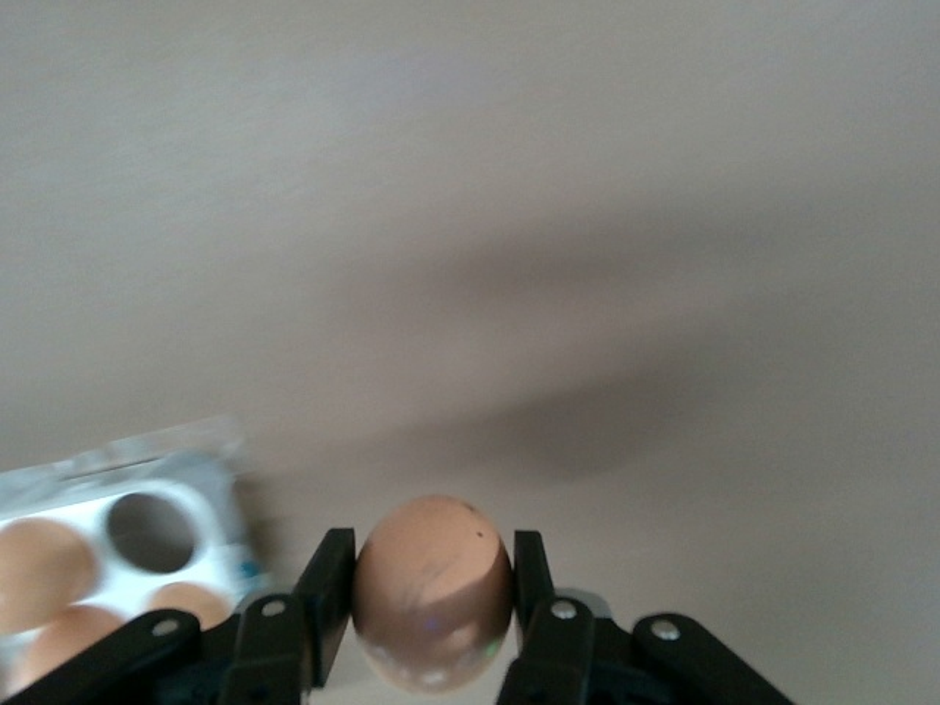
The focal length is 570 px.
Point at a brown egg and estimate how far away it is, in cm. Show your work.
Pixel: (47, 561)
Opposite edges: (49, 520), (49, 619)
Apparent span = 619 - 520 = 99 px
Actual span ≈ 3.9 cm
Distance from the camera = focal length × actual span / apparent span = 570 × 3.9 / 99 = 22.5 cm
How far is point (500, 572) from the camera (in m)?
0.15
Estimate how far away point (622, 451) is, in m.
0.27
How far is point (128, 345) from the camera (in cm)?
24.1
